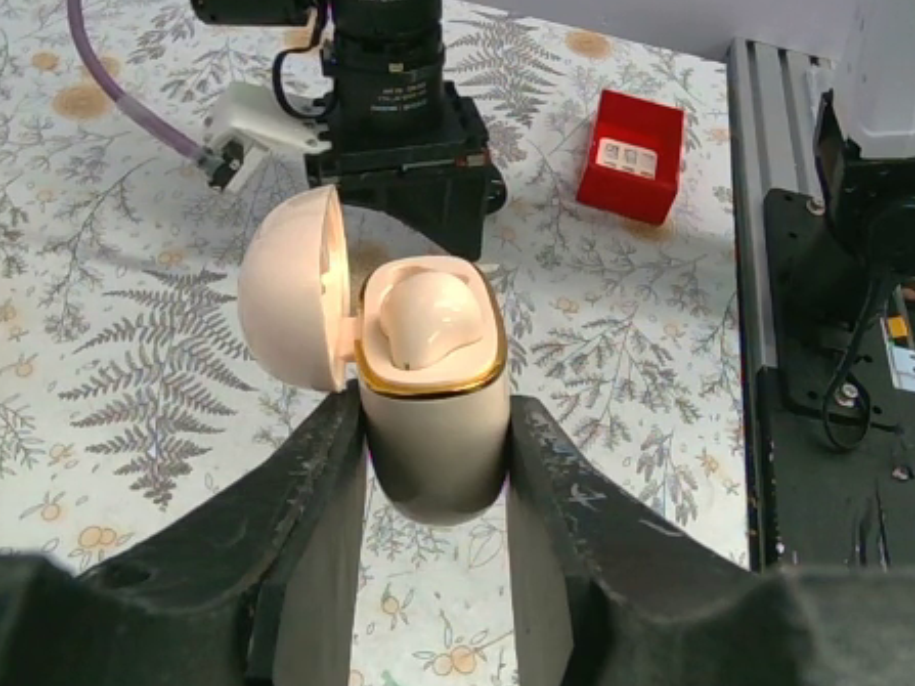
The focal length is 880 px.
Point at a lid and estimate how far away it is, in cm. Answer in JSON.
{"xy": [293, 283], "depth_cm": 11.9}
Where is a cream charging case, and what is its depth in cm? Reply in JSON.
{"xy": [432, 398], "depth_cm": 12.2}
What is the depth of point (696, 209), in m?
0.636
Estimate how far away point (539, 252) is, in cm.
58.5
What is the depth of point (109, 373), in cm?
47.5
